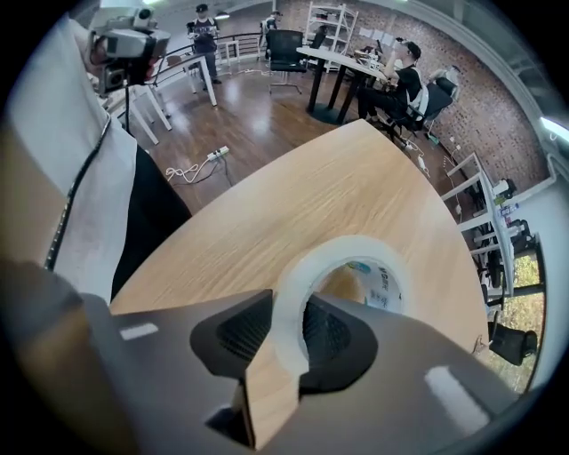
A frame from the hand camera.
Q1. How far away from the viewer does the point at (238, 120) sit? No need to be exact. Reply in plain English.
A1. Looking through the camera, the point at (238, 120) is about 1211 mm away.

Q2. Can you tell how far the point at (355, 173) is from the camera? No need to be exact. Reply in plain English.
A2. The camera sees the point at (355, 173) at a depth of 180 mm.

Q3. The point at (168, 273) or the point at (217, 149): which one is nearer the camera? Reply in plain English.
A3. Weighing the point at (168, 273) against the point at (217, 149) for camera distance, the nearer is the point at (168, 273).

Q4. Would you say the point at (213, 249) is behind the point at (324, 203), depth-wise, from the camera's view? (yes/no)
A4. no

Q5. How far from the point at (324, 203) is the point at (168, 273)? No need to be exact. Reply in plain English.
A5. The Euclidean distance from the point at (168, 273) to the point at (324, 203) measures 210 mm.

Q6. What's the range from the camera to the point at (171, 257)? No need to be exact. Reply in plain English.
A6. The camera is separated from the point at (171, 257) by 129 mm.

